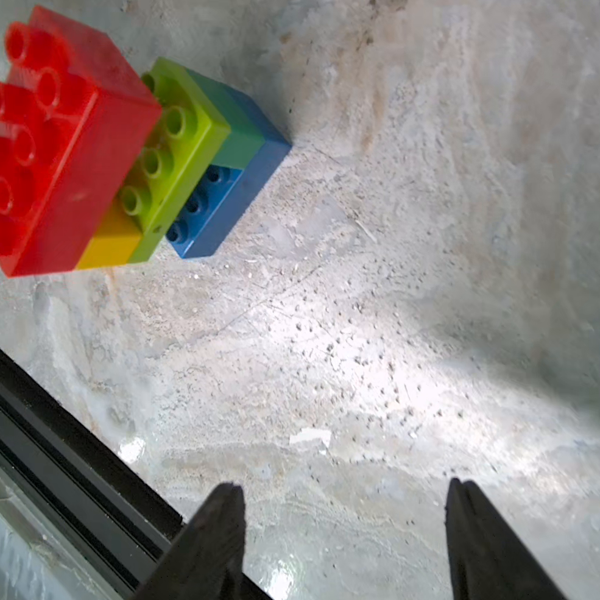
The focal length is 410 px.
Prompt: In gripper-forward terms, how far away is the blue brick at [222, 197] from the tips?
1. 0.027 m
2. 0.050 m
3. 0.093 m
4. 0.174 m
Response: 3.

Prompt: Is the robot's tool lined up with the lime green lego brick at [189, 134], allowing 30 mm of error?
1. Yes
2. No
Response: 2.

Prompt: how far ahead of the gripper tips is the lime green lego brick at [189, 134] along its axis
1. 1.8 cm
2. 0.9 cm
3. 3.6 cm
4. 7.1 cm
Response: 4.

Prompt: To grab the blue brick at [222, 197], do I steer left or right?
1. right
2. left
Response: 2.

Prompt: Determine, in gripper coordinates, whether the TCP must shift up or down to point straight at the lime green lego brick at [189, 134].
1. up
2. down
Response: 1.

